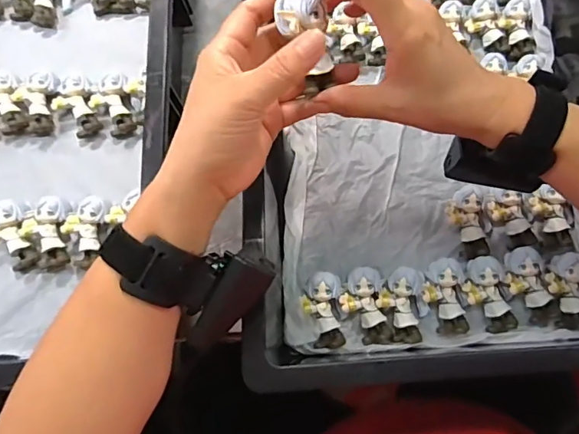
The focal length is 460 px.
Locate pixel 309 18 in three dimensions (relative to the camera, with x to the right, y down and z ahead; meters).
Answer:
(0.013, -0.119, 0.273)

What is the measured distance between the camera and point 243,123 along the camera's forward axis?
24.9 cm

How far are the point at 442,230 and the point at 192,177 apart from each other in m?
0.237

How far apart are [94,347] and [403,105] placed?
21.9 centimetres

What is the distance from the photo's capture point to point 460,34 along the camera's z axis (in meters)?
0.433

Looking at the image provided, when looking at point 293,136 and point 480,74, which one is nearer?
point 480,74

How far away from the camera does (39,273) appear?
1.386 ft

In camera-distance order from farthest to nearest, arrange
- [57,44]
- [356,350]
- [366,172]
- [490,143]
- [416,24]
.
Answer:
[57,44]
[366,172]
[356,350]
[490,143]
[416,24]

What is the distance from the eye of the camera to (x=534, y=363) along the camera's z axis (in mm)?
288

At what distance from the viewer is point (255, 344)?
31.2 centimetres

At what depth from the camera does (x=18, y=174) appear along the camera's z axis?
449 millimetres

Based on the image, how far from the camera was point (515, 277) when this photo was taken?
14.35 inches

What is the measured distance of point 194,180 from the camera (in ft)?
0.844

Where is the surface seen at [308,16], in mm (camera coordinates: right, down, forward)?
(12, -120, 272)

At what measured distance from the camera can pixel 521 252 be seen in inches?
14.27

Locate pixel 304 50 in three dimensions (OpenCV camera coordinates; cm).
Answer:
(0.9, -9.1, 24.9)

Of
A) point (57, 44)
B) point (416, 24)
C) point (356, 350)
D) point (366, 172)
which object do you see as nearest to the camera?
point (416, 24)

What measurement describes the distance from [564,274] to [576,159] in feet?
0.436

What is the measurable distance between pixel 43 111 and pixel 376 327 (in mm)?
356

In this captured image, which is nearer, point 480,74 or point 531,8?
point 480,74

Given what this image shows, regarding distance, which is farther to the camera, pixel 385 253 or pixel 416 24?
pixel 385 253

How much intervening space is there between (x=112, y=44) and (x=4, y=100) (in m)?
0.109

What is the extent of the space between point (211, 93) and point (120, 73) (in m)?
0.228
